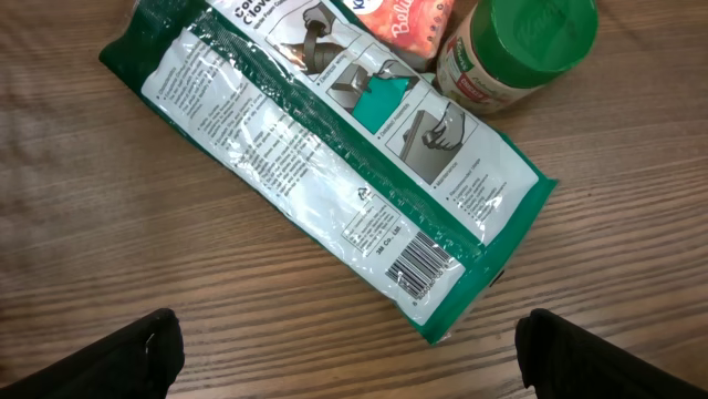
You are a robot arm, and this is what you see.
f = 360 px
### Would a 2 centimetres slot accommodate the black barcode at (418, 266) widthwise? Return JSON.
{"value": false}

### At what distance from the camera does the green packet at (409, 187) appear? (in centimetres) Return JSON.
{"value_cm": 22}

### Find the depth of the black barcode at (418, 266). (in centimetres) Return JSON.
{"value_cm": 23}

